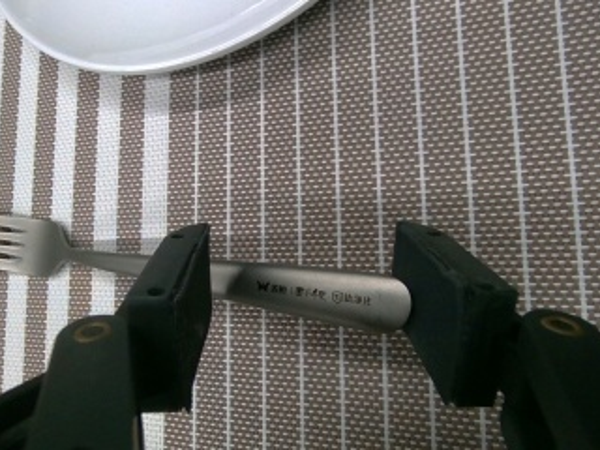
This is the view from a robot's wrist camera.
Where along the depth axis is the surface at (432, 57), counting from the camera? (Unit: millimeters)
130 mm.

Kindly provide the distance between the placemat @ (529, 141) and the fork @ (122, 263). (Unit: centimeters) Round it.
13 cm.

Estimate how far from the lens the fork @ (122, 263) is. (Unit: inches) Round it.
5 in.

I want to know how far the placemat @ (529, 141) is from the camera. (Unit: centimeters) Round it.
12 cm.

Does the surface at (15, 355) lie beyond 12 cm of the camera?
Yes.

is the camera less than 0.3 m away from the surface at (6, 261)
Yes.

